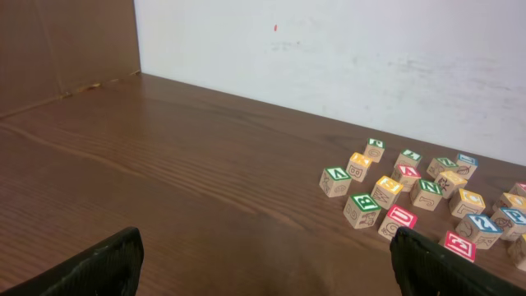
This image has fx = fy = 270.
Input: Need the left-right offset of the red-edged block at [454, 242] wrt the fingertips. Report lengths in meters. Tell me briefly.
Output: Probably 0.210 m right.
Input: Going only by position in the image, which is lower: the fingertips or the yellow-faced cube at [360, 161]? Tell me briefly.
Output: The fingertips are lower in the image.
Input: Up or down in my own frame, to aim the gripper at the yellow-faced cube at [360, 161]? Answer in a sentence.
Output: It's down in the gripper's frame.
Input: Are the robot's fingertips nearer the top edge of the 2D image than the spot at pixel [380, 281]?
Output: Yes.
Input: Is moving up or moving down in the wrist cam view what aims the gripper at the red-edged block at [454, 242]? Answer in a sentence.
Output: The gripper should go down.
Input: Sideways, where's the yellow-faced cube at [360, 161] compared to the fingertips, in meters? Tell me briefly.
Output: 0.147 m right, approximately.
